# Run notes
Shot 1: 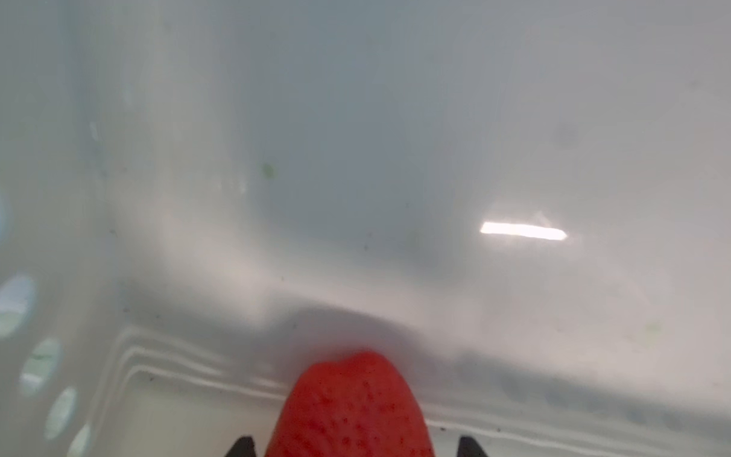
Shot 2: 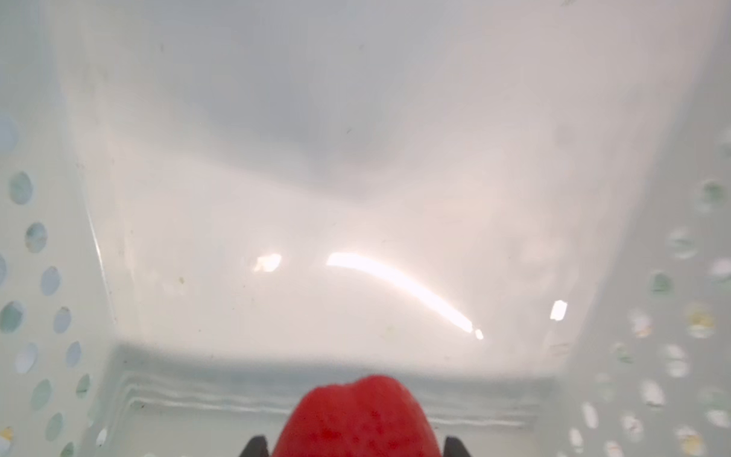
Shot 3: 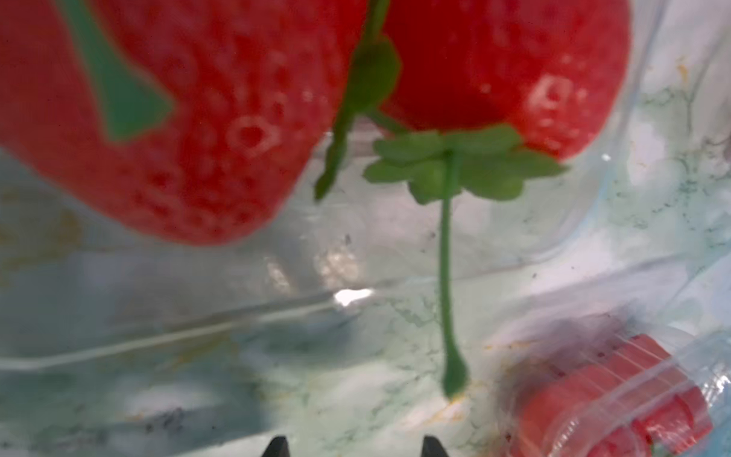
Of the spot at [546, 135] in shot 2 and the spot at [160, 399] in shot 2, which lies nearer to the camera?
The spot at [546, 135] in shot 2
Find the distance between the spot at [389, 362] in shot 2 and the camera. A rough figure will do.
17 centimeters
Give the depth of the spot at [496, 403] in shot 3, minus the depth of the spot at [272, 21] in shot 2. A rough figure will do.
4 centimeters
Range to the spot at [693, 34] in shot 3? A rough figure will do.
13 centimeters
